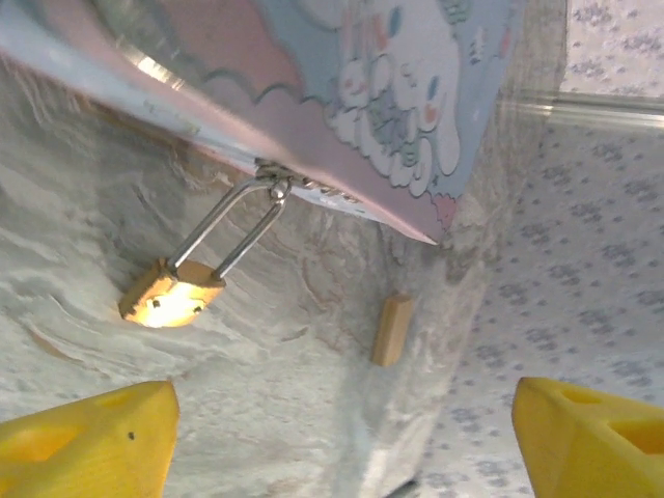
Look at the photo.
> Measure how far the spot at <176, 103> and the padlock near <171, 293> are from each other. [cm]
About 8.9 centimeters.
> Between the padlock near <171, 293> and the spot at <460, 331>, what's closest to the camera?
The padlock near <171, 293>.
> Give me the depth of the spot at <211, 198>. [cm]
About 17.0 centimeters.
> Compare the spot at <28, 387> with the spot at <176, 103>: which one is closer to the camera?
The spot at <176, 103>.
> Which sits in front relative to the camera, the spot at <63, 37> or the spot at <388, 317>?
The spot at <63, 37>.
> Find the distance between the spot at <22, 309> and the camera. [cm]
About 12.4 centimeters.
> I need the actual distance from the spot at <22, 309> to the spot at <28, 387>, not the on-screen one. [cm]
About 2.8 centimeters.
